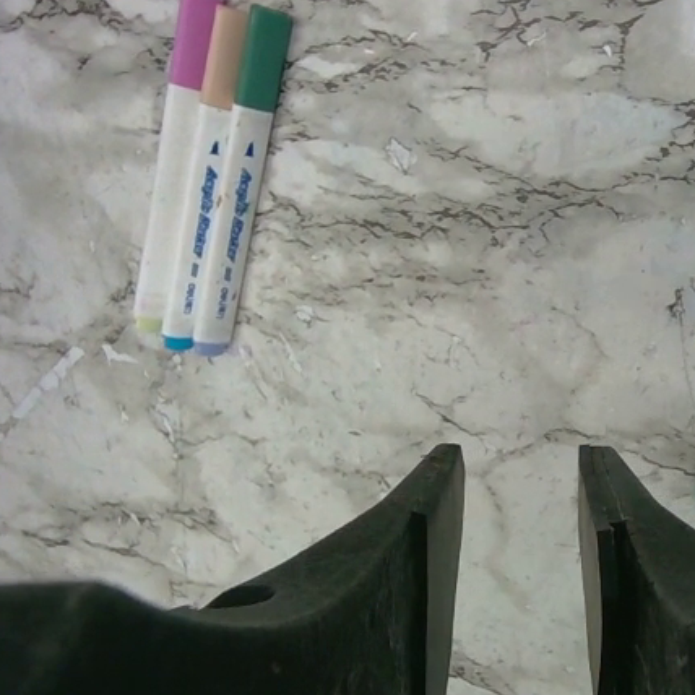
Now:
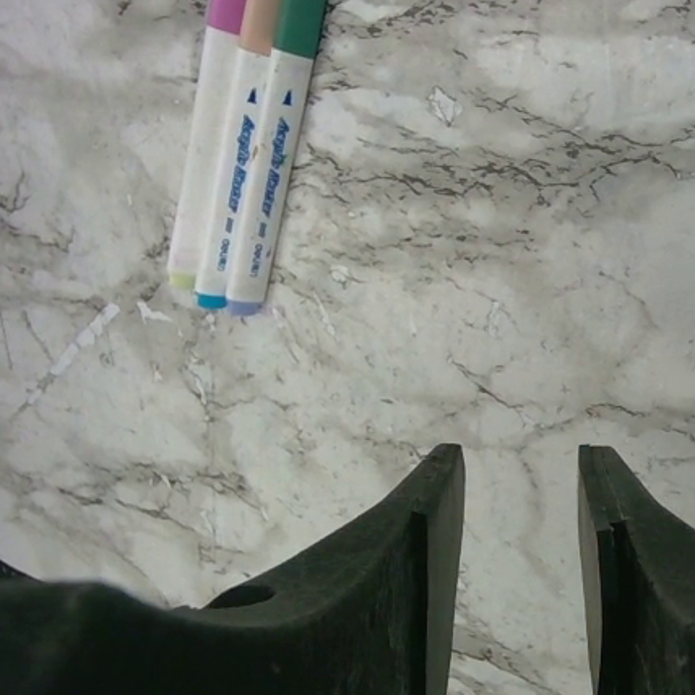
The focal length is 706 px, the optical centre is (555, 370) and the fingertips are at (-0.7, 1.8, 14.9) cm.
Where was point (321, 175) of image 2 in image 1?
[283, 221]
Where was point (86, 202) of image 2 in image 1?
[48, 249]
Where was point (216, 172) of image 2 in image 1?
[181, 220]
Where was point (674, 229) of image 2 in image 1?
[618, 266]
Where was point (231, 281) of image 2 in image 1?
[198, 324]
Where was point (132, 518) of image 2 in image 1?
[100, 558]
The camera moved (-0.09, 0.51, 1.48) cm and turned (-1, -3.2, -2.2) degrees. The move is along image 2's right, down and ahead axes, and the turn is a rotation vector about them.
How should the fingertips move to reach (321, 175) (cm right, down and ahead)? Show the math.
Same point in image 1: (283, 221)
Lens distortion: small
With the camera's turn undone = (283, 221) rotated by (1, 3.2, 2.2) degrees = (332, 202)
Parallax in y = 202 - 175 = 27 px
Pixels from centre = 202 - 370 = -168 px
Depth = (focal length × move down - pixels from centre × move ahead) / parallax = (706 × 0.51 - (-168) × 1.48) / 27 = (360.06 - (-248.64)) / 27 = 608.7 / 27 = 22.5 cm
Right of the camera = (x - centre x) × depth / focal length = (321 - 555) × 22.5 / 706 = -7.5 cm
Down from the camera = (y - centre y) × depth / focal length = (175 - 370) × 22.5 / 706 = -6.2 cm
Offset = (right, down, depth) - fingertips = (-7.5, -6.2, 22.5) - (-0.7, 1.8, 14.9) = (-6.8, -8.0, 7.6) cm
Would closing now pinch that exact spot? no
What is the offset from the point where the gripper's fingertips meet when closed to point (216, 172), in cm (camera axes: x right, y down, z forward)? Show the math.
Same point in image 1: (181, 220)
Lens distortion: small
With the camera's turn undone = (181, 220) rotated by (1, 3.2, 2.2) degrees = (235, 198)
Parallax in y = 198 - 172 = 26 px
Pixels from centre = 198 - 370 = -172 px
Depth = (focal length × move down - pixels from centre × move ahead) / parallax = (706 × 0.51 - (-172) × 1.48) / 26 = (360.06 - (-254.56)) / 26 = 614.62 / 26 = 23.6 cm
Right of the camera = (x - centre x) × depth / focal length = (216 - 555) × 23.6 / 706 = -11.3 cm
Down from the camera = (y - centre y) × depth / focal length = (172 - 370) × 23.6 / 706 = -6.6 cm
Offset = (right, down, depth) - fingertips = (-11.3, -6.6, 23.6) - (-0.7, 1.8, 14.9) = (-10.6, -8.4, 8.7) cm
Would closing now pinch that exact spot? no
